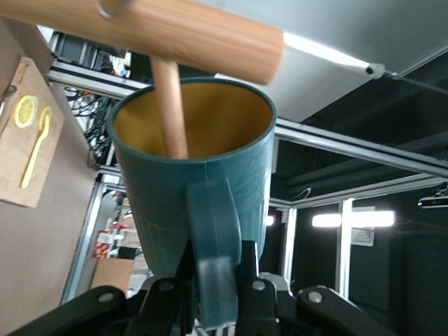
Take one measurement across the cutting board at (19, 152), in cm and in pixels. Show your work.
Real span ≈ 24.1 cm
Opposite edges: (1, 199), (47, 84)
Span in pixels = √((47 - 1)² + (199 - 84)²) = 124 px
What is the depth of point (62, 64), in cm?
71.3
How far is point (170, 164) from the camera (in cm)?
12.7
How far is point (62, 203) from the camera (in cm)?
116.1
